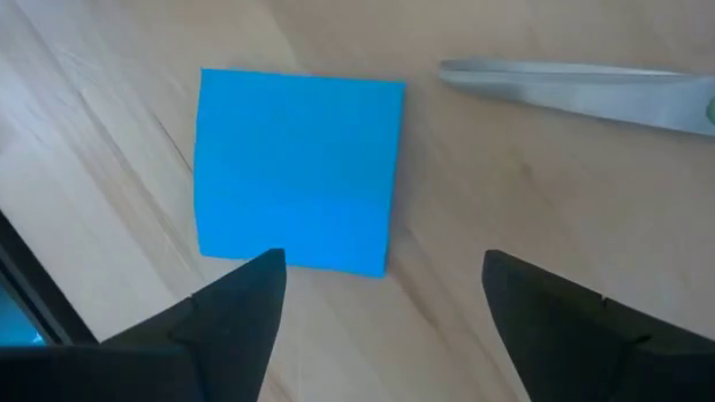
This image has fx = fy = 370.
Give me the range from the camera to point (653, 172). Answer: 11.1 centimeters.
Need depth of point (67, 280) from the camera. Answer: 19.9 centimeters.
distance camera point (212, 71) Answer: 13.2 centimeters.
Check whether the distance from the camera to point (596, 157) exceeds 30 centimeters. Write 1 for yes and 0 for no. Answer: 0
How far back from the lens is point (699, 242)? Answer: 11.3 centimeters.
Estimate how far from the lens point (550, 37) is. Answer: 11.0 centimeters.
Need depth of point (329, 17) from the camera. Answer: 12.7 centimeters.
